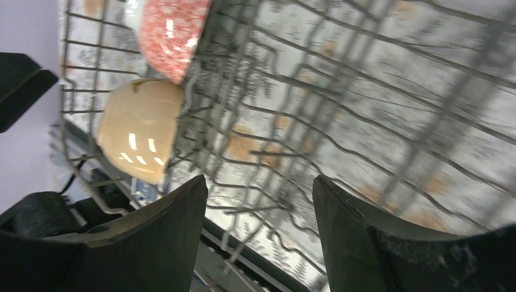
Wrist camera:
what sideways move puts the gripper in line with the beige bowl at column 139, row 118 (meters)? left by 0.11 meters
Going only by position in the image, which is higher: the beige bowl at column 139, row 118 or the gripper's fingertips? the beige bowl at column 139, row 118
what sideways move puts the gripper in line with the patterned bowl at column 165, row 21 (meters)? left by 0.07 meters
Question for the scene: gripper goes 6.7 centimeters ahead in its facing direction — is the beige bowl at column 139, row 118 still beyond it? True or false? true
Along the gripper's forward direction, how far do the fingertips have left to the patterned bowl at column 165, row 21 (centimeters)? 12 centimeters
